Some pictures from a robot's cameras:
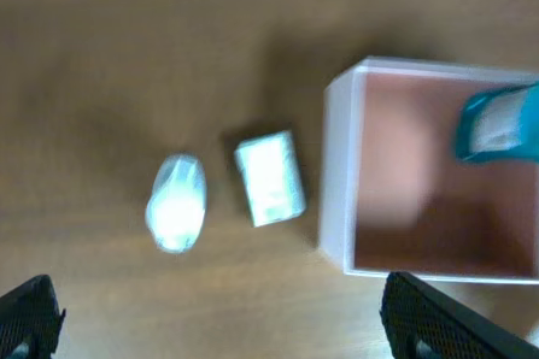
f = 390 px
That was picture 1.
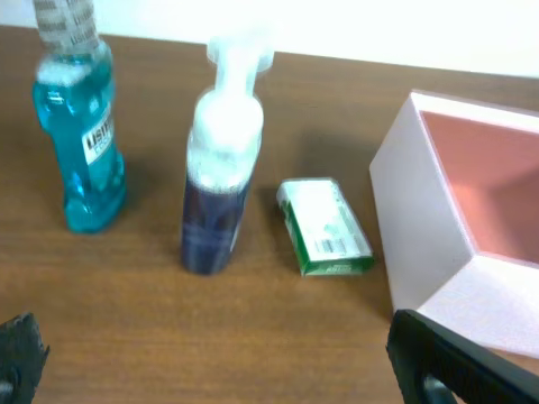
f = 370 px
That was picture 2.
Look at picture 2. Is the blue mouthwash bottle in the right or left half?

left

